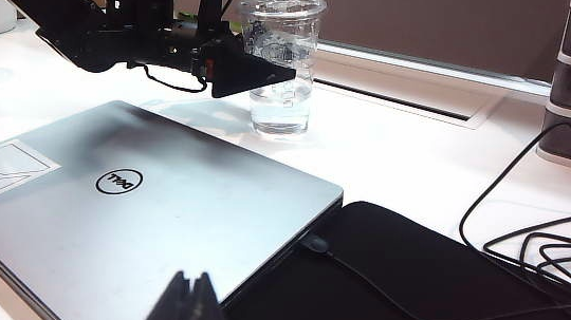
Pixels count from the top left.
From the jaws, how far left or right is the closed silver Dell (cm)? A rough figure will do. Left by 9 cm
How far off are the gripper fingertips from the cup (cm)? A rough figure will do. 40 cm
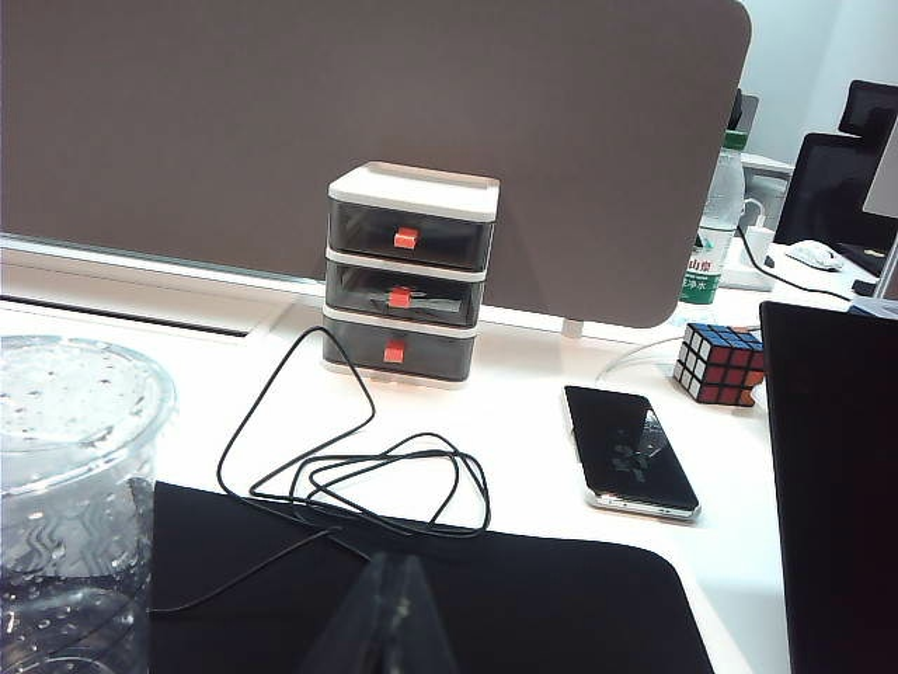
From the jaws, how far left or right is the phone (cm)? A rough figure will do. Right by 13 cm
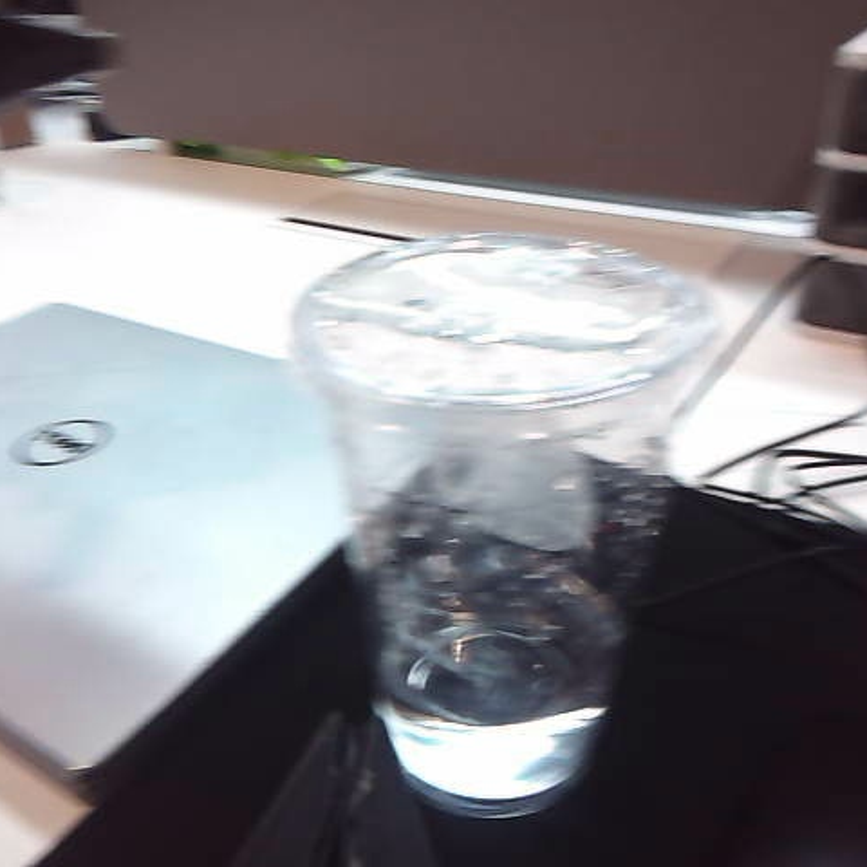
From the jaws, how far left or right is the laptop (cm)? A rough figure will do. Left by 15 cm
